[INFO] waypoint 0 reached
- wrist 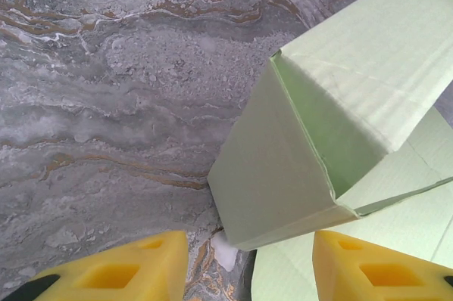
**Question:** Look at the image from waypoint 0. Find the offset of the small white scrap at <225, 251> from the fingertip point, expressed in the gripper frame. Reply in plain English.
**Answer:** 0.5 in left, 1.9 in down and 1.7 in forward from the fingertips.

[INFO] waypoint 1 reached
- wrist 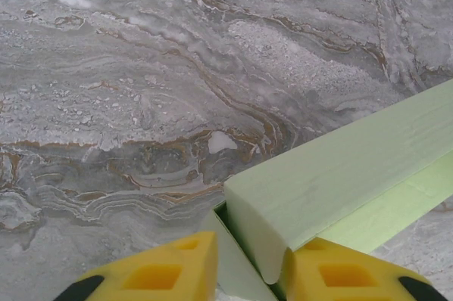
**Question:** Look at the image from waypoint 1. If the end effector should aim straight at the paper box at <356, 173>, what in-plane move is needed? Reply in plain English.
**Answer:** 1.3 in right and 0.8 in up in the gripper's frame.

